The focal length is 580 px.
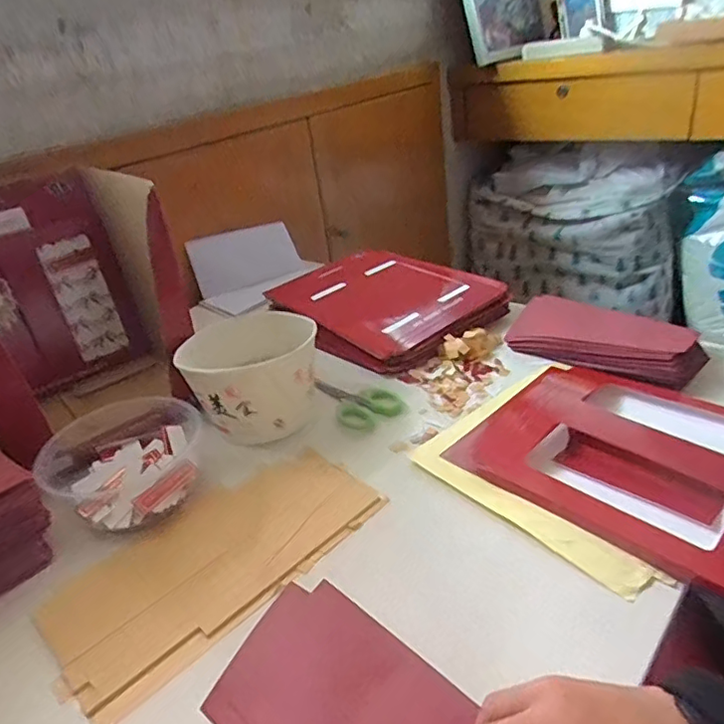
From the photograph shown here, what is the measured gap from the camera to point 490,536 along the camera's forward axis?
1.444 ft

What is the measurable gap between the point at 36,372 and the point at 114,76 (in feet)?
1.373

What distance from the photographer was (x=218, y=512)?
500mm

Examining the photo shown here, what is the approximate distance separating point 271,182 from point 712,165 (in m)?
0.891

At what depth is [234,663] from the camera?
37.0 cm

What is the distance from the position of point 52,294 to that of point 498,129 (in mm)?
1115

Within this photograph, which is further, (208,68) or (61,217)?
(208,68)

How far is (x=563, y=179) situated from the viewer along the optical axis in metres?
1.381

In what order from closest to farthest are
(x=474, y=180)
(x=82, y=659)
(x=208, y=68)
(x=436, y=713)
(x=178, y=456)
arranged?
(x=436, y=713), (x=82, y=659), (x=178, y=456), (x=208, y=68), (x=474, y=180)

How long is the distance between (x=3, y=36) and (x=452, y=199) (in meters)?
1.023

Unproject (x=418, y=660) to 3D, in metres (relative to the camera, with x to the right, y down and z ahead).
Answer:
(0.034, 0.180, 0.347)

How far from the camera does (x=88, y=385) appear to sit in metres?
0.704

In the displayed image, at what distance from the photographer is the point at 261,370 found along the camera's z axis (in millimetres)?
537

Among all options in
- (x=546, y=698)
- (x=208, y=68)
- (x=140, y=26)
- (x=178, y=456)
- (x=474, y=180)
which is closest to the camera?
(x=546, y=698)

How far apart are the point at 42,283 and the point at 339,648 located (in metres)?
0.553

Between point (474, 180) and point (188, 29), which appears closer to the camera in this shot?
point (188, 29)

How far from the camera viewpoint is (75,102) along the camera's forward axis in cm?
75.8

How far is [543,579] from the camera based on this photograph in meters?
0.407

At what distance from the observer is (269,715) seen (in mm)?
337

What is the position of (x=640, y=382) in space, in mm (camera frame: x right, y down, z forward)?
(278, 20, 576)

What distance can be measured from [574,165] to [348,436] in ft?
3.588

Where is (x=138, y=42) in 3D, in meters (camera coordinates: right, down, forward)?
(-0.311, -0.446, 0.806)
